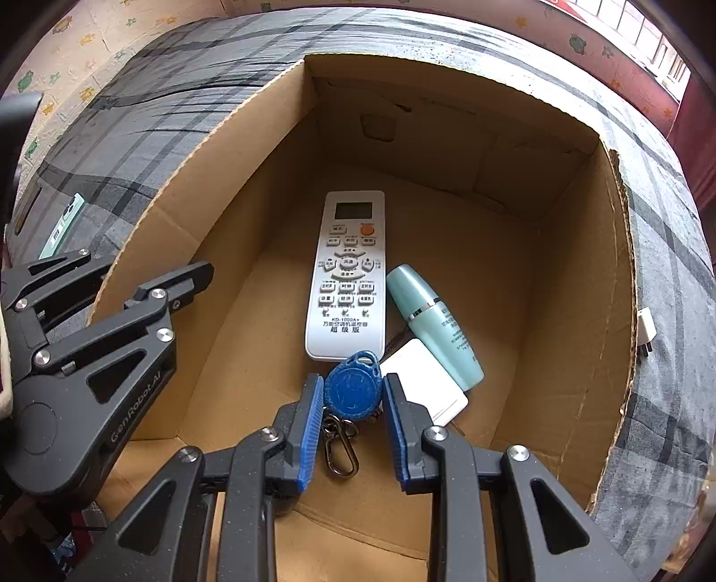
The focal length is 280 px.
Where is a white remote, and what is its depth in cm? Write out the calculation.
Position in the image: (347, 304)
Edges: (313, 276), (385, 276)
Apparent size = 385 − 313 = 72 px
Actual size ≈ 4.6 cm
Distance = focal length × actual size / apparent size = 280 × 4.6 / 72 = 17.9 cm
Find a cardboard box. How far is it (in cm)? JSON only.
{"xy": [505, 205], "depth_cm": 19.5}
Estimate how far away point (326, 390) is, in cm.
11.7
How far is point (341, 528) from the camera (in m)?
0.144
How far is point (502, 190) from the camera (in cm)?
18.3
